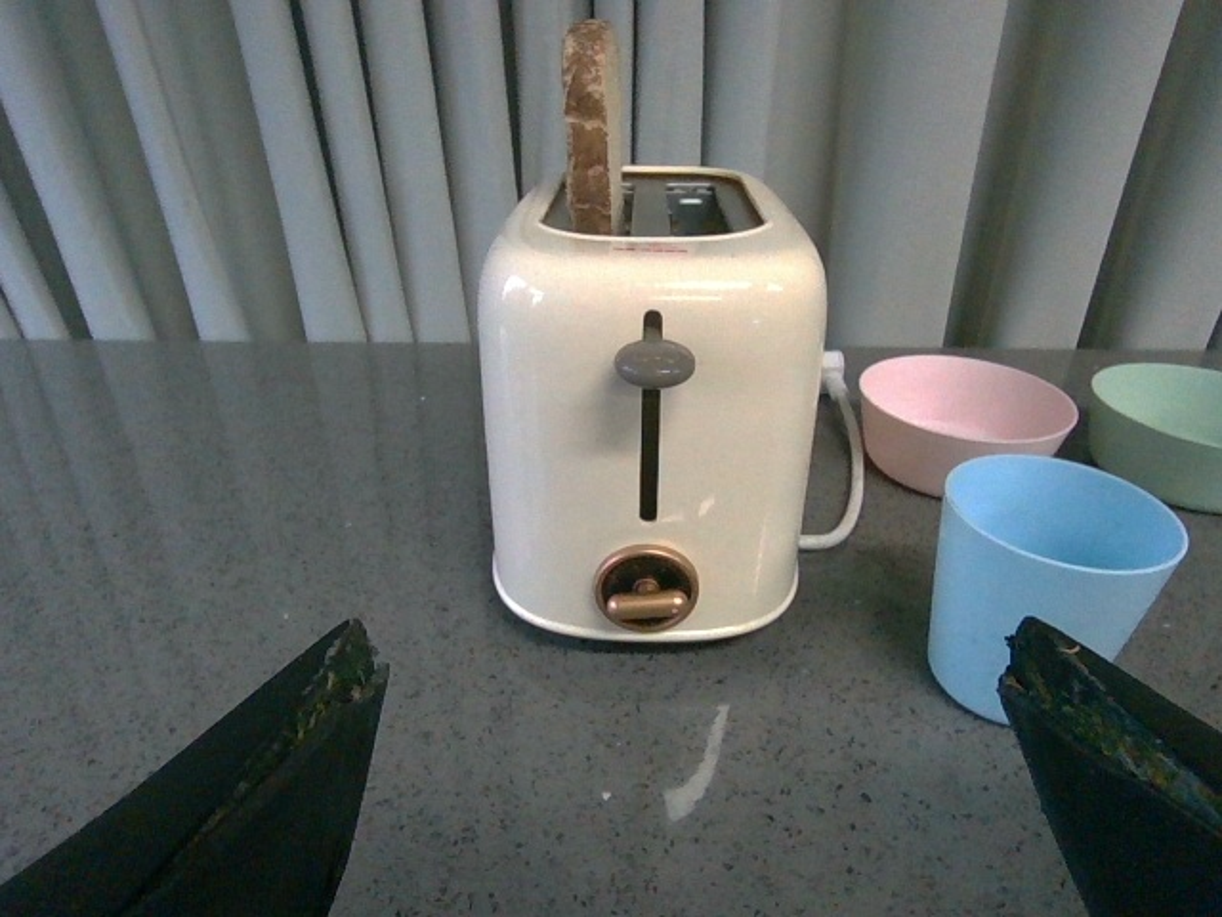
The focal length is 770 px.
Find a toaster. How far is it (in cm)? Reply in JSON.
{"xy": [652, 354], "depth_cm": 22.8}
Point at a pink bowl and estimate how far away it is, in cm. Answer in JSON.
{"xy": [936, 411], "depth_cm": 49.8}
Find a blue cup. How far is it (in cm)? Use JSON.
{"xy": [1054, 539], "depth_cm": 29.8}
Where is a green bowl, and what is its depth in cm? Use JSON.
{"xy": [1169, 444], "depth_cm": 40.1}
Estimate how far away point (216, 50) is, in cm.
54.2
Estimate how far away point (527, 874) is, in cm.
23.4
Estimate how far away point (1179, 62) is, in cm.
53.6
